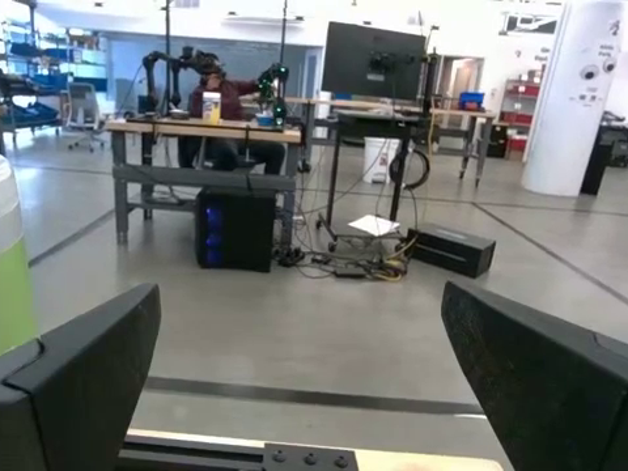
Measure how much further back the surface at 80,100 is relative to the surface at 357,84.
Approximately 1.83 metres.
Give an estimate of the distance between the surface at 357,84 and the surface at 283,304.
Approximately 1.12 metres.
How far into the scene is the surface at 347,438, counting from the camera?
Approximately 1.19 metres.
